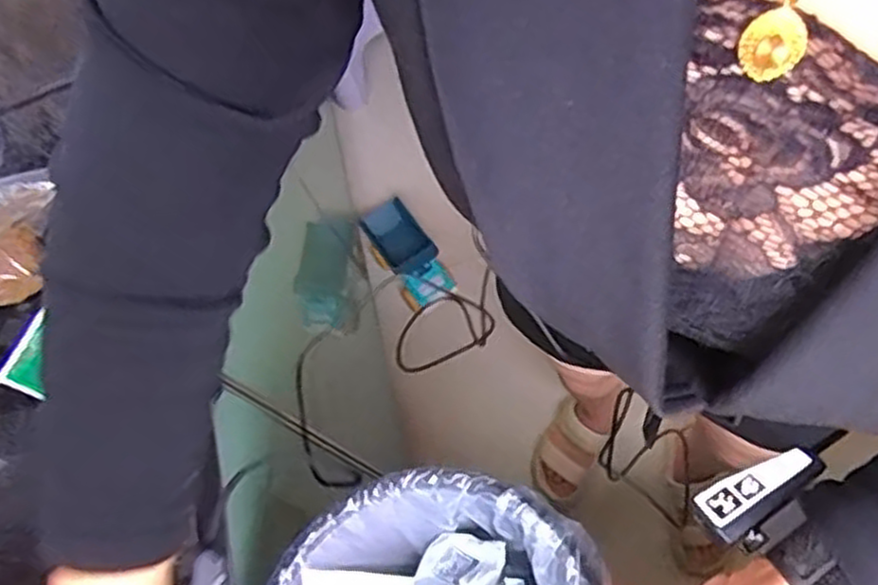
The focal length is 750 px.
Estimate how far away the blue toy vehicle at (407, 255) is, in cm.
139.8
